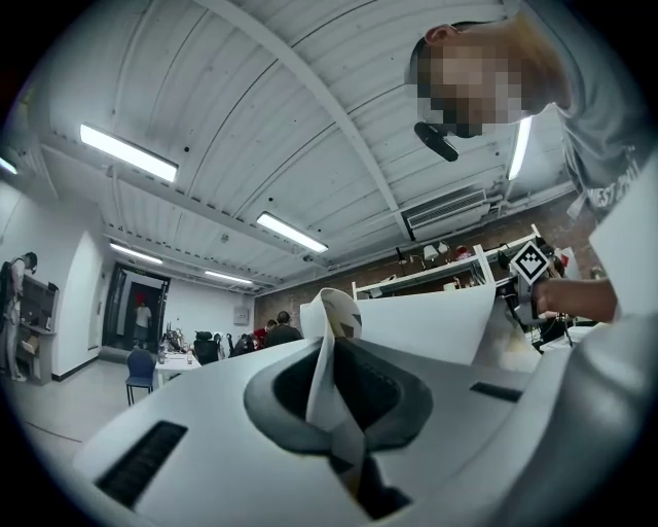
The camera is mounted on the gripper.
Point x=203, y=249 appears at a camera distance of 2.81 meters.
Measured point to point, point x=313, y=186 and point x=423, y=201 are 1.56 meters apart.
Point x=208, y=265 has a depth from the camera of 3.24 meters.
Comparing point x=352, y=213 and point x=398, y=189, the more distant object is point x=352, y=213.
Comparing how far point x=313, y=186 and point x=253, y=173 are from the camera, the nearer is point x=253, y=173.
